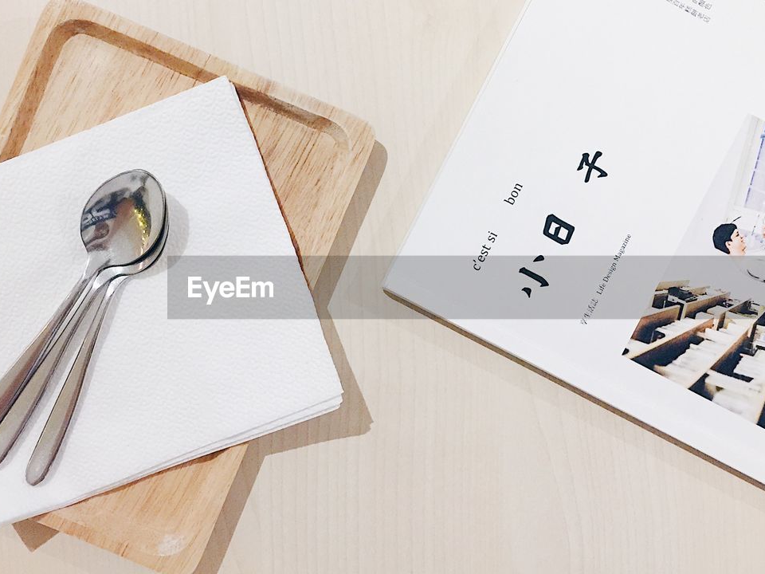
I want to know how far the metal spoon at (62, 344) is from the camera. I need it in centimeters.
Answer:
~30.5 centimeters.
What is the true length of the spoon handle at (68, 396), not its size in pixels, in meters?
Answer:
~0.092 meters.
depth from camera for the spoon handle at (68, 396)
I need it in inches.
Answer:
~11.9 inches.
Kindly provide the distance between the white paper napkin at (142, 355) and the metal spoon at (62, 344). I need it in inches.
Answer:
~1.3 inches.
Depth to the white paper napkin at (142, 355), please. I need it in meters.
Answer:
~0.311 meters.
